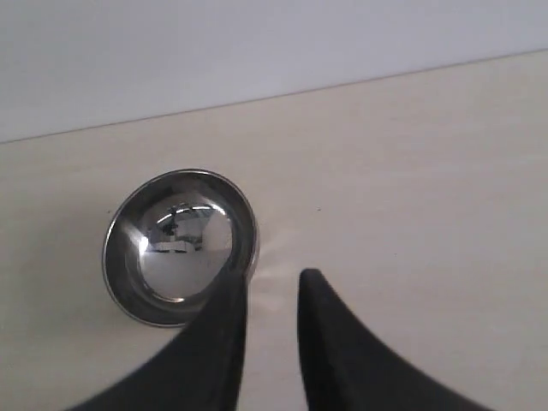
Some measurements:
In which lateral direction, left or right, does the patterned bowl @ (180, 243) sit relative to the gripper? Left.
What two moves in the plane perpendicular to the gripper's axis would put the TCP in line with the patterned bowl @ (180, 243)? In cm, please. 8.0 cm to the left, then 10.5 cm down.
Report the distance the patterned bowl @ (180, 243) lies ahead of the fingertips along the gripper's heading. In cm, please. 23.7 cm.
